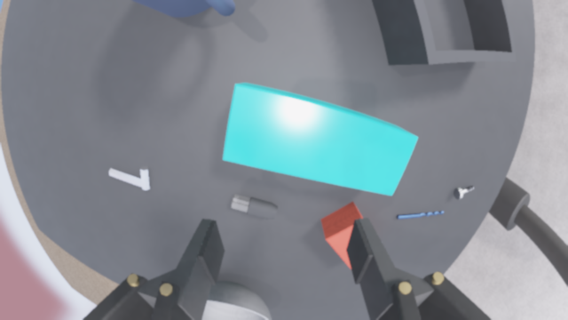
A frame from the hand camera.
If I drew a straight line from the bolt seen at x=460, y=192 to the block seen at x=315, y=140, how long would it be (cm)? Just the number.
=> 19.8
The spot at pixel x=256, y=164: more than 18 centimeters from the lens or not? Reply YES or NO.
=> NO.
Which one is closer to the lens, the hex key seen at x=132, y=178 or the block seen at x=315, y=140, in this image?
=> block
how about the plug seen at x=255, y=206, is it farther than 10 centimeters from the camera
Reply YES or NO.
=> YES.
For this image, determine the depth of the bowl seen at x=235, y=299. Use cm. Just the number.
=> 18.8
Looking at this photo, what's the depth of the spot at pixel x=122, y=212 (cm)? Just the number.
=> 19.6
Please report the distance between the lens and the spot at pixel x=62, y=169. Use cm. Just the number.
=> 17.3
